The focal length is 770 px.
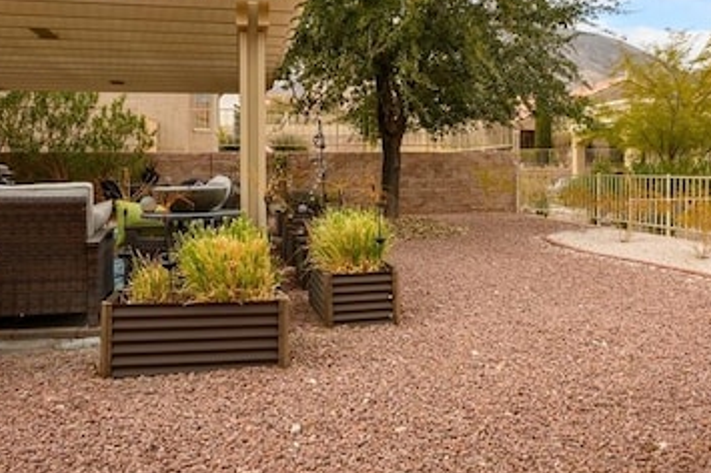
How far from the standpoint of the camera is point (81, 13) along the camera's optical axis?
7214 mm

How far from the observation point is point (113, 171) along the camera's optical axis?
1628 cm

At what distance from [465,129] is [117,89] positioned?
248 inches

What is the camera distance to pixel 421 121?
13.3 metres

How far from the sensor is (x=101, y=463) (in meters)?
3.28

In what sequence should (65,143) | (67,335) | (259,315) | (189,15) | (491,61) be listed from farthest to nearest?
(65,143)
(491,61)
(189,15)
(67,335)
(259,315)

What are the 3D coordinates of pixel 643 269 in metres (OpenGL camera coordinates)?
(3.31, -0.38, -8.71)

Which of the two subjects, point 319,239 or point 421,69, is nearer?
point 319,239

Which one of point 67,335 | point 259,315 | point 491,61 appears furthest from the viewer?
point 491,61

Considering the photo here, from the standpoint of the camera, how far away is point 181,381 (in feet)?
14.6

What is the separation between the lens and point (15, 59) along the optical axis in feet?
34.3

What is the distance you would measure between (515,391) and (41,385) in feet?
8.40

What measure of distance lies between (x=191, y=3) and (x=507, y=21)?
6075 mm

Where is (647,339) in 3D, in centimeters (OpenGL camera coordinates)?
(206, -72, -537)

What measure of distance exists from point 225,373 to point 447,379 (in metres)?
1.27

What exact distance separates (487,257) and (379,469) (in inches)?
267

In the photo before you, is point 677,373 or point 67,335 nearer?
point 677,373

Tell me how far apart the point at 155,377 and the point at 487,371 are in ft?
6.22

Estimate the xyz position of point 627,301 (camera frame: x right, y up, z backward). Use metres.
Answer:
(2.42, -0.58, -6.78)

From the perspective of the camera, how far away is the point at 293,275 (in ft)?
26.3

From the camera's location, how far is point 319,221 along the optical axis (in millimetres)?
6779

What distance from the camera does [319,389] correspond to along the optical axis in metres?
4.28

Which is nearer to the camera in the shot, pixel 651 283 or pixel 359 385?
pixel 359 385
